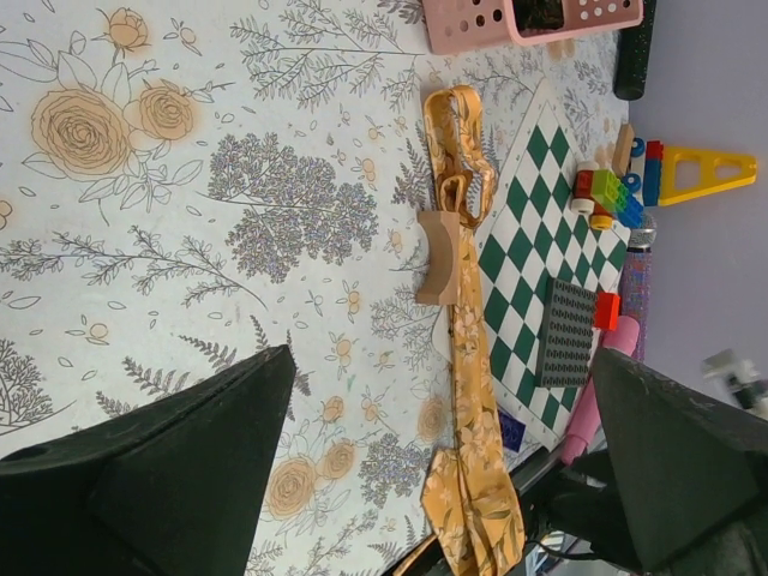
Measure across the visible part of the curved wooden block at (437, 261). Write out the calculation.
Physical size ≈ 7.4 cm
Edge pixels: (436, 304), (439, 211)
Apparent size = √((439 − 436)² + (304 − 211)²) = 93 px
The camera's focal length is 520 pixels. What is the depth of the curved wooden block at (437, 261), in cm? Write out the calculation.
Distance = focal length × physical size / apparent size = 520 × 7.4 / 93 = 41.4 cm
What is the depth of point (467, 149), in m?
0.422
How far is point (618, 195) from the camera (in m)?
0.631
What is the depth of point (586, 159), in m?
0.670
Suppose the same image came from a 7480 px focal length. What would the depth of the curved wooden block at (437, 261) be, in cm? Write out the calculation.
Distance = focal length × physical size / apparent size = 7480 × 7.4 / 93 = 595.2 cm
